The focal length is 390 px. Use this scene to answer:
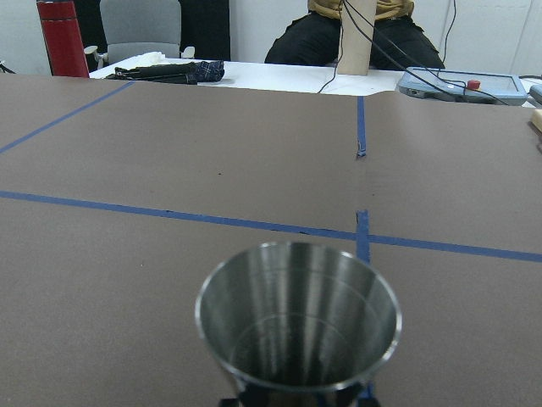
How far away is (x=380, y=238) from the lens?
31.7cm

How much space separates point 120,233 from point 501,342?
0.278 m

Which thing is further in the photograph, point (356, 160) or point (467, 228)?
point (356, 160)

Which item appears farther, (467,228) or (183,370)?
(467,228)

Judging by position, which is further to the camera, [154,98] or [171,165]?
[154,98]

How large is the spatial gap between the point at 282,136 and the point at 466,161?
217mm

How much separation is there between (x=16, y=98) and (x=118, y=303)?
20.86 inches

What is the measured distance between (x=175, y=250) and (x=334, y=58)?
1.308 m

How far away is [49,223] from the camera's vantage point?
0.329 metres

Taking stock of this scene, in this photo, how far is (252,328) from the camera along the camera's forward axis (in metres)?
0.127

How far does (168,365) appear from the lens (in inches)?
8.45

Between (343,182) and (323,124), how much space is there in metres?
0.168

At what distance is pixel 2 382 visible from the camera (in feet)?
0.670

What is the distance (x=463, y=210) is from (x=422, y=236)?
0.064 meters

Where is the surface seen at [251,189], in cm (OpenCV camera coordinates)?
(-2.0, -1.6, 38.2)

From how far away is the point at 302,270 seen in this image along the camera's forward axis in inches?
4.89

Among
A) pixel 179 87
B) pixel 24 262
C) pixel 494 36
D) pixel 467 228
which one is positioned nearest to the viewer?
pixel 24 262

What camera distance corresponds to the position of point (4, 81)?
0.708 m

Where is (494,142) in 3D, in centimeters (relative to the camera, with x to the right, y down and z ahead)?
(27.9, -8.0, 49.2)

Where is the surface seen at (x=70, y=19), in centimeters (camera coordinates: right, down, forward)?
(-37.4, -34.5, 73.0)

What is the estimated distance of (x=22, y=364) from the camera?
21.4 centimetres

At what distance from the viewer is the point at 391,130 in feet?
1.713

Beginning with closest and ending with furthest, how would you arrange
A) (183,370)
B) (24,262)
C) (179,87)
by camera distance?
(183,370), (24,262), (179,87)
